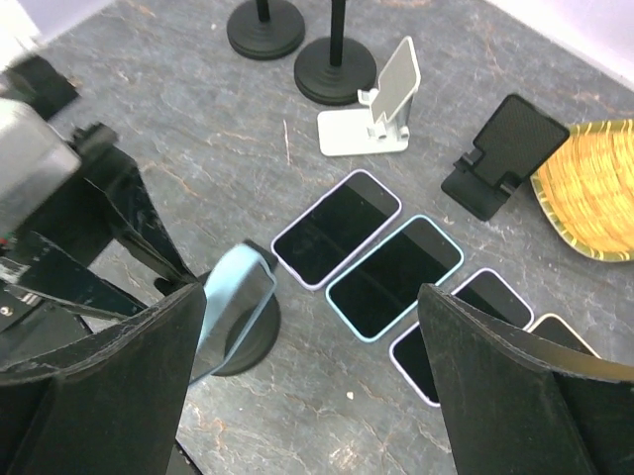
Of the two sideways gaps around the black folding stand near (518,139), is the gap to the left border the larger one? Answer in JSON. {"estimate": "yes"}
For the slowest grab of the black folding stand near (518,139), should the gripper parked at the left or right edge of the picture be used? Answer in JSON. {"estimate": "left"}
If a tag for the gripper must sit beside it facing the phone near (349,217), should it go on the gripper's left or right side? Answer in JSON. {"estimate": "right"}
